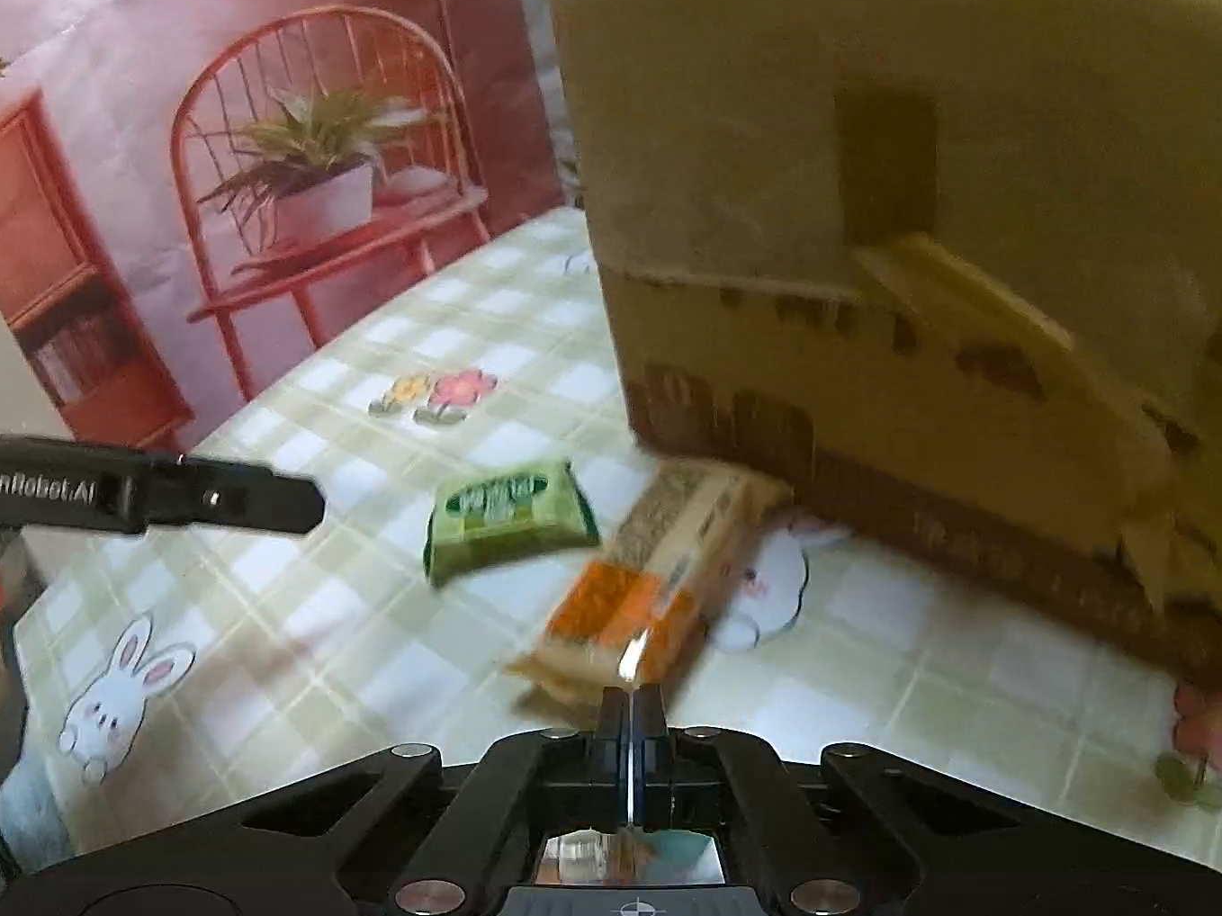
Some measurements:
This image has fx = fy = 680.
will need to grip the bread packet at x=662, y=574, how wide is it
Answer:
1.8 inches
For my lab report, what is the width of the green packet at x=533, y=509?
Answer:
1.6 inches
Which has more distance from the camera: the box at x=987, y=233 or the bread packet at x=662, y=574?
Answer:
the bread packet
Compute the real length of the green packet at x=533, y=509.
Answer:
2.8 inches
